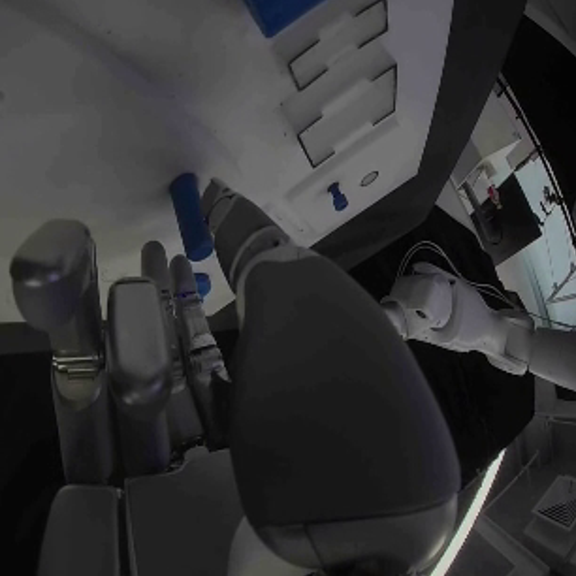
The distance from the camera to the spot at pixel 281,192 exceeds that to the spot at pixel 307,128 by 0.08 m.
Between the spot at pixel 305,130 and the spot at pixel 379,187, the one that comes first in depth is the spot at pixel 305,130.
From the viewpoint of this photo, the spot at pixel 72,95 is 0.06 m away.
